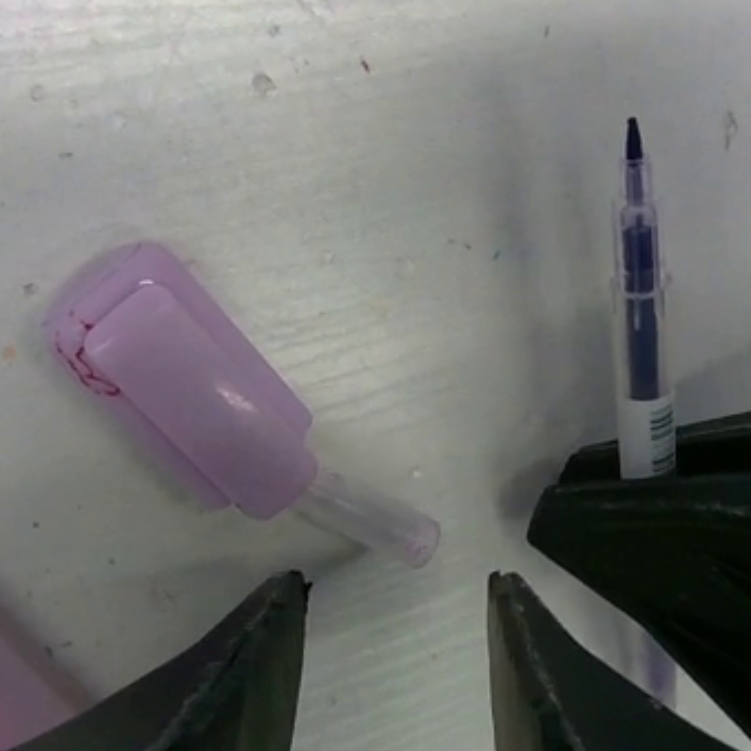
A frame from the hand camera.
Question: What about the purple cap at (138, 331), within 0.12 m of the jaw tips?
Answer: yes

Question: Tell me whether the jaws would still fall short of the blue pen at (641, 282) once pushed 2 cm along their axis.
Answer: yes

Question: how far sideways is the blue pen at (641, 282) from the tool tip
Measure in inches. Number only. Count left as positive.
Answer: -1.5

